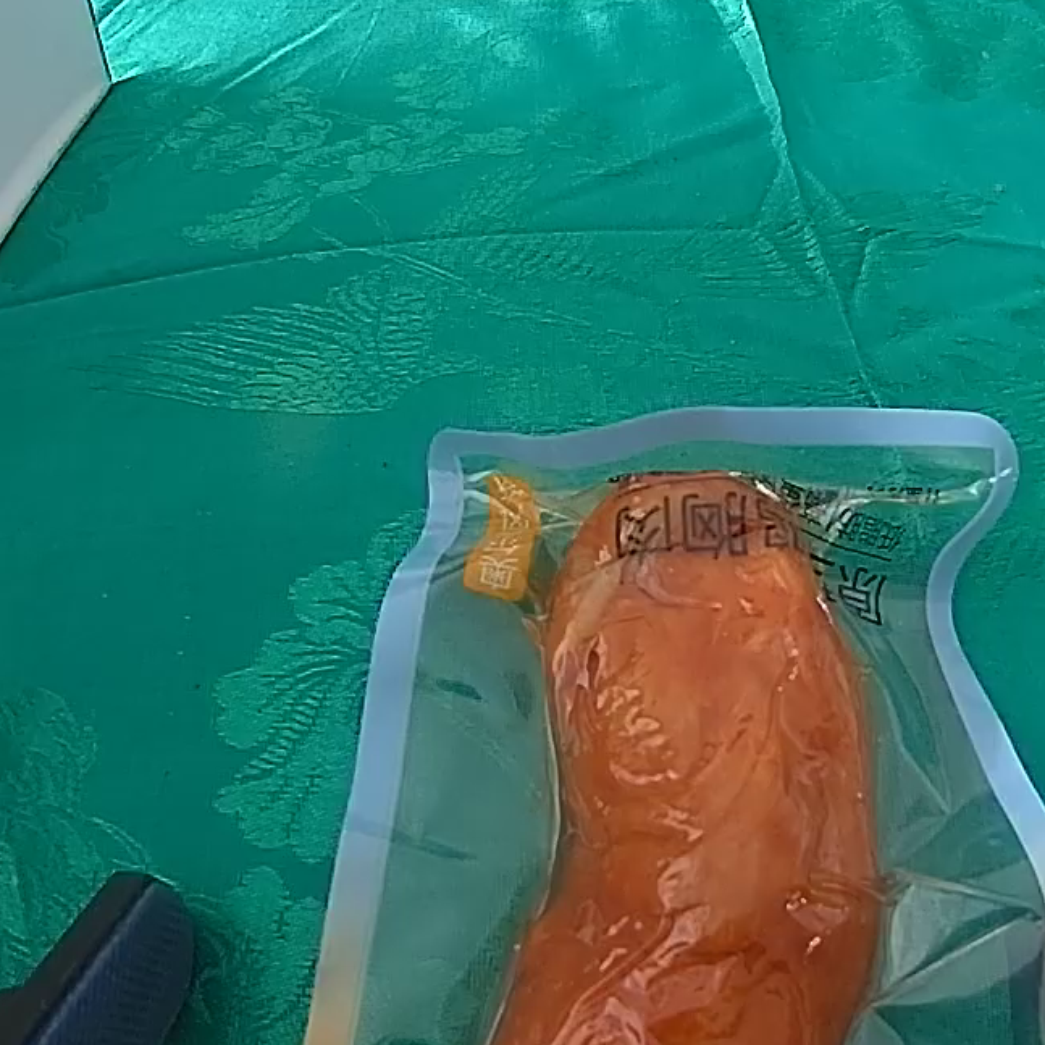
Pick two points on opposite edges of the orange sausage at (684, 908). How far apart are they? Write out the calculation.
True size ~ 3.5 cm
Edge pixels: (551, 883), (878, 945)
Apparent size = sqrt((878 - 551)**2 + (945 - 883)**2) = 333 px
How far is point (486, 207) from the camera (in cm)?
19.9
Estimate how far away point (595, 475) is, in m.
0.136
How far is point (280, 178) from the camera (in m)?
0.210
